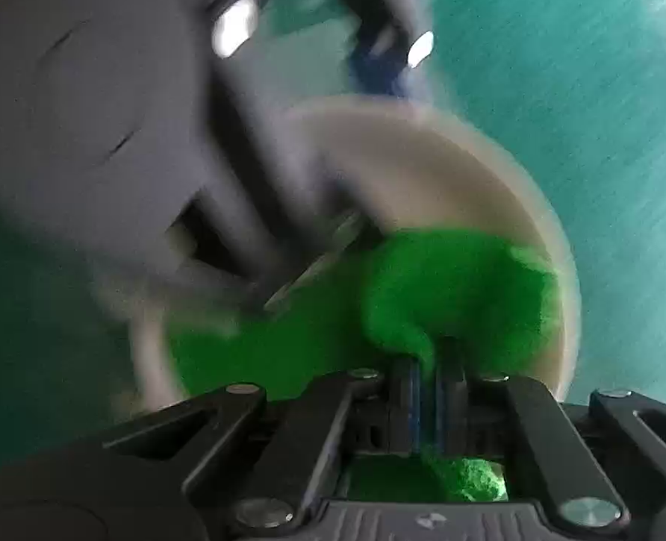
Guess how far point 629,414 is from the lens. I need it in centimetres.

It's about 7.4 cm away.

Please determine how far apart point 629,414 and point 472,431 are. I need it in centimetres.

Estimated: 2.9 cm.

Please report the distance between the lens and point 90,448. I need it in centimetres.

7.0 cm or so.

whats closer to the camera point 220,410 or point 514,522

Point 514,522 is the nearer one.

